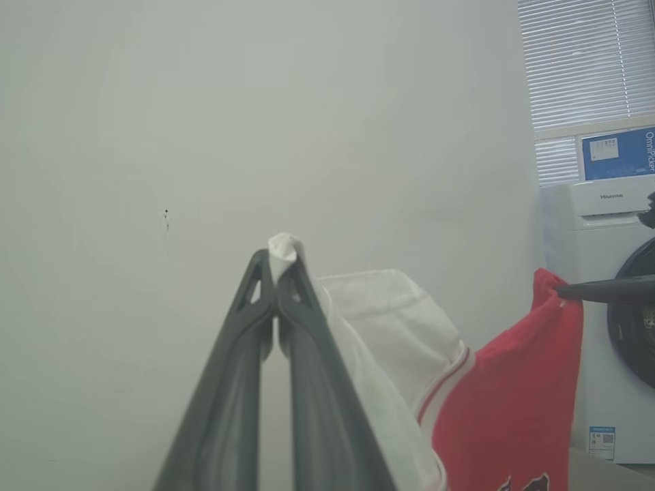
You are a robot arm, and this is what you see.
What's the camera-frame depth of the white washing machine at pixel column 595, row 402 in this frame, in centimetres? 109.6 centimetres.
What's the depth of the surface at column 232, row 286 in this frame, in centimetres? 57.6 centimetres.
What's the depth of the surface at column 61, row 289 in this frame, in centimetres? 44.5 centimetres.
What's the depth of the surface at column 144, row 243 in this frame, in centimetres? 50.7 centimetres.
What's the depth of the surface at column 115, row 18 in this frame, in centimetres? 50.1 centimetres.
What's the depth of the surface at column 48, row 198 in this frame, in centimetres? 44.3 centimetres.
